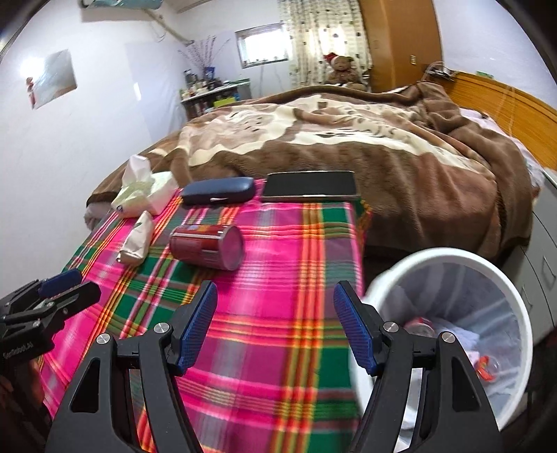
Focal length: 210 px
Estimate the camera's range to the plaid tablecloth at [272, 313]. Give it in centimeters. Roughly 20.0 cm.
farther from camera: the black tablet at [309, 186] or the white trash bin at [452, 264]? The more distant is the black tablet.
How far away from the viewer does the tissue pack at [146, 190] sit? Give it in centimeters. 36.7 cm from the camera.
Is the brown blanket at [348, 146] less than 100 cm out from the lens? Yes.
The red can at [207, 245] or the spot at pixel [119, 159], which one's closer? Going with the red can at [207, 245].
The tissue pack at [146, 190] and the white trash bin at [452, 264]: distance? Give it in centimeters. They're about 51.8 cm apart.
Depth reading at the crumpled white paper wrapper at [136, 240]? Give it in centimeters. Its depth is about 27.4 cm.
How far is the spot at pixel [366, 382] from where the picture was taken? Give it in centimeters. Somewhere near 12.3 cm.
